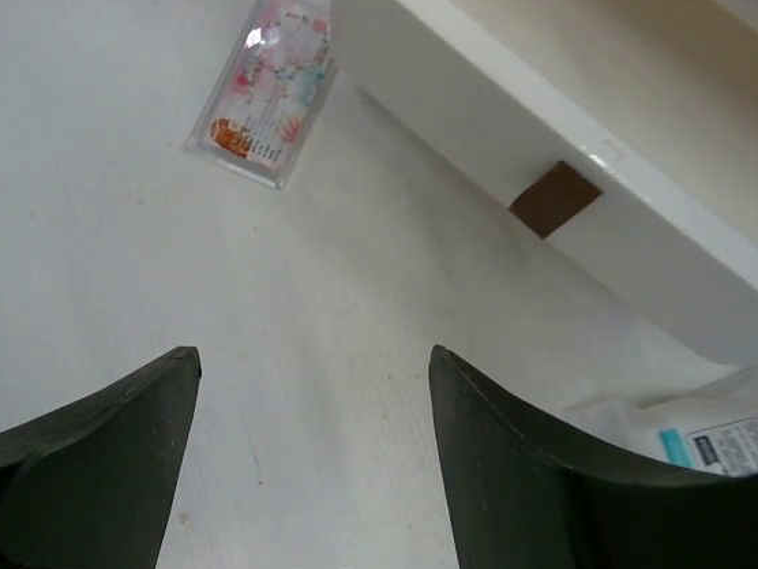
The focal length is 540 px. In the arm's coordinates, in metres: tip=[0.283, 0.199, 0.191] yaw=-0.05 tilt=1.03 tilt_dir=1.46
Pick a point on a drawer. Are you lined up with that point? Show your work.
Drawer: at (605, 70)
Going straight down, the gripper lands at: (299, 367)
Offset right in the picture ≈ 0.148 m
Offset up in the picture ≈ 0.146 m
Picture right, in the arm's axes = (cos(yaw), sin(yaw)) = (cos(-0.05), sin(-0.05)) = (0.999, -0.050)
Picture up, in the arm's axes = (-sin(yaw), cos(yaw)) = (0.050, 0.999)
Move = offset right × picture right + offset up × picture up = 0.148 × (0.999, -0.050) + 0.146 × (0.050, 0.999) = (0.155, 0.138) m
Goal = tip + move = (0.283, 0.199) + (0.155, 0.138) = (0.438, 0.337) m
Distance to move = √(0.155² + 0.138²) = 0.208 m
Lined up (within 0.02 m)? 0.208 ≥ 0.02, so no
